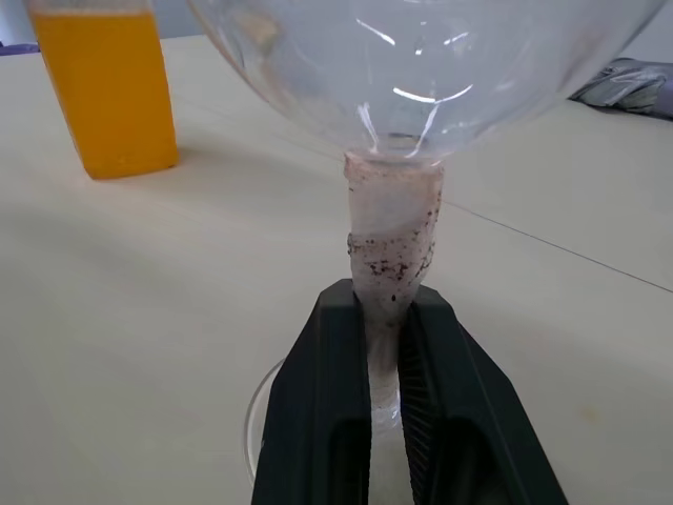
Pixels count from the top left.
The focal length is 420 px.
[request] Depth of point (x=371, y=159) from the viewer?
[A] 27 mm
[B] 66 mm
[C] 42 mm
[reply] B
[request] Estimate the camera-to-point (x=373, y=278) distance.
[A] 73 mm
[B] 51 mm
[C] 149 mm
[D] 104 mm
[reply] A
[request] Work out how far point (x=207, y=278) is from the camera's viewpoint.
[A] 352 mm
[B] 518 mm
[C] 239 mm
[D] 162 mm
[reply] D
